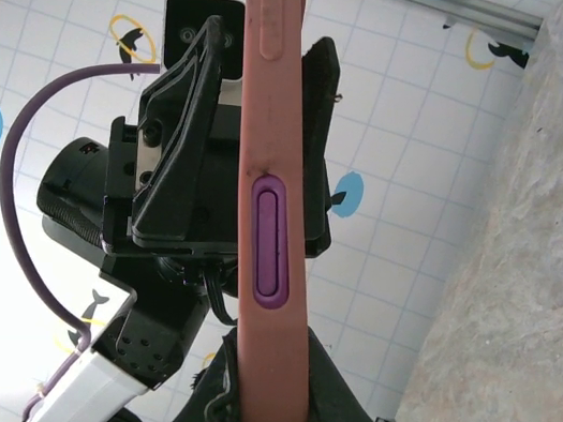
Q: More than 10 cm between the camera and pixel [325, 368]?
A: no
Q: What distance is pixel [459, 330] from the camera at? Round it.
A: 60 cm
Q: What depth does the camera see pixel [413, 411] at? Round it.
A: 65 cm
Q: How far away does pixel [324, 75] sit from the point where this was shot? Round it.
A: 13 cm
Q: Estimate depth: pixel [208, 77]. Round it.
A: 11 cm
Q: How far away does pixel [283, 9] sit from the point where this was shot? Round it.
A: 8 cm
Q: What depth would a depth sensor at the camera report for pixel [554, 392]? Round it.
A: 39 cm
Q: how far is pixel [283, 9] from pixel [554, 392] in real life
Round it.
A: 44 cm
